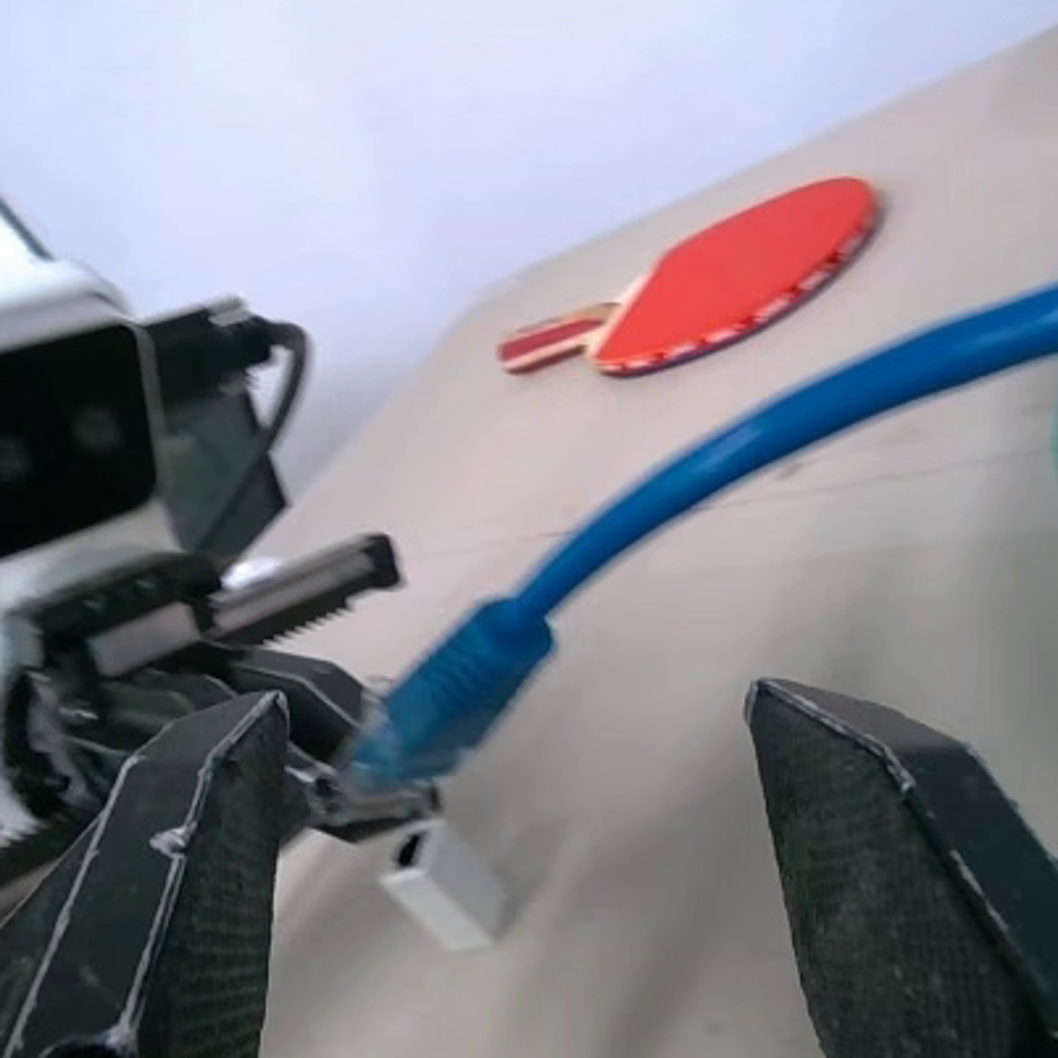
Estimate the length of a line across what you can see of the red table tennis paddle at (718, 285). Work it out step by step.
Actual size ≈ 16.5 cm
Edge pixels: (586, 352), (878, 206)
Apparent size = √((878 − 586)² + (352 − 206)²) = 326 px
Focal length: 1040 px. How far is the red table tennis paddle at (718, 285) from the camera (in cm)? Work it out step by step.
Distance from the camera = focal length × actual size / apparent size = 1040 × 16.5 / 326 = 52.6 cm
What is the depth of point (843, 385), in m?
0.096
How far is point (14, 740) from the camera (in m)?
0.206
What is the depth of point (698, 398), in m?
0.472
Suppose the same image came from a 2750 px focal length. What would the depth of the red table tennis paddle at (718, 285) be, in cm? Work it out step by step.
Distance from the camera = focal length × actual size / apparent size = 2750 × 16.5 / 326 = 139.2 cm
